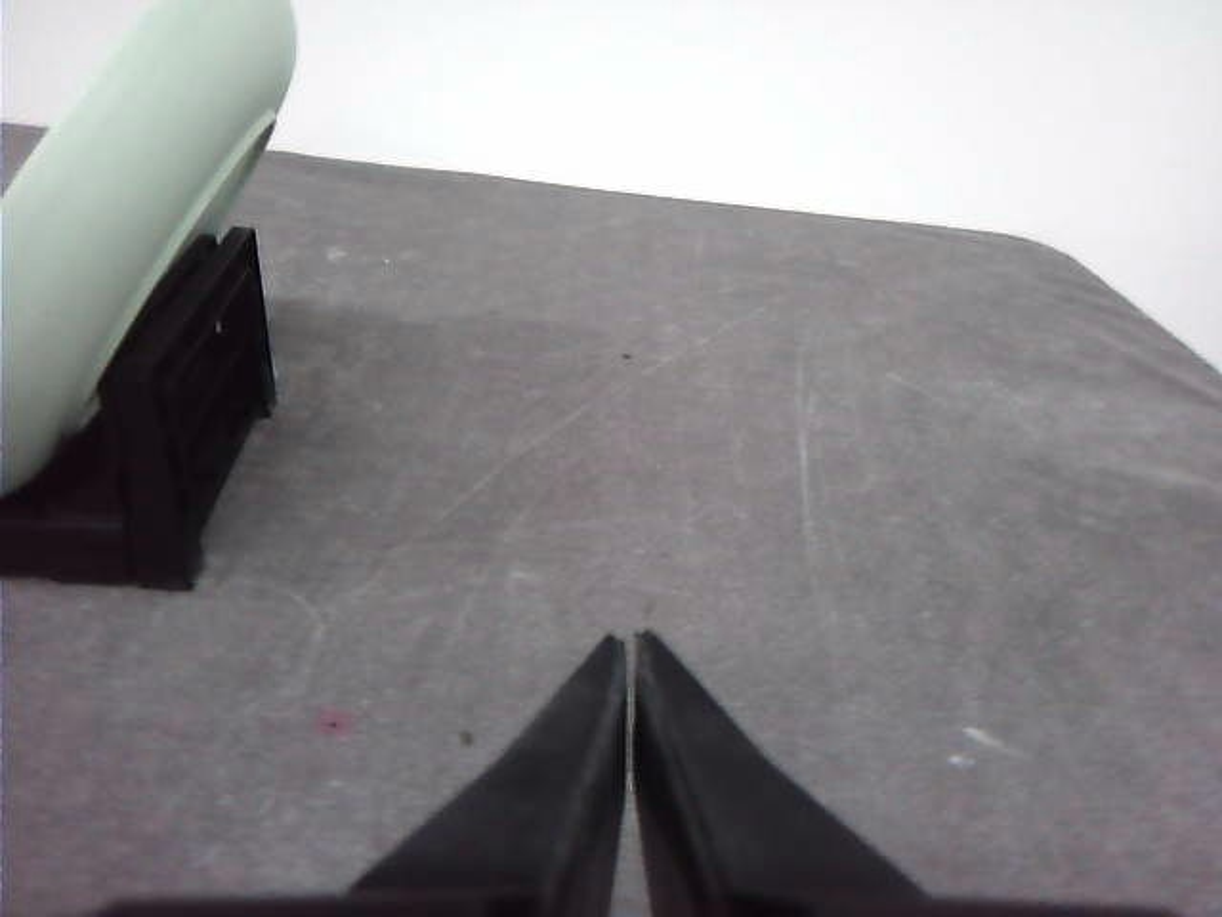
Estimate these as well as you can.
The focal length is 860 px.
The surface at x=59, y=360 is 92 millimetres above the tabletop.
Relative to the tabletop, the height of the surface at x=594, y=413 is 0 millimetres.
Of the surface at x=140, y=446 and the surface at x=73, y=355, the surface at x=140, y=446 is lower.
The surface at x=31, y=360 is 95 millimetres above the tabletop.
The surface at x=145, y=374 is 76 millimetres above the tabletop.
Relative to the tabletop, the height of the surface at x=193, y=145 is 138 millimetres.
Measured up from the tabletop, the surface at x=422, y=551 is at 0 millimetres.
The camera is 206 millimetres above the tabletop.
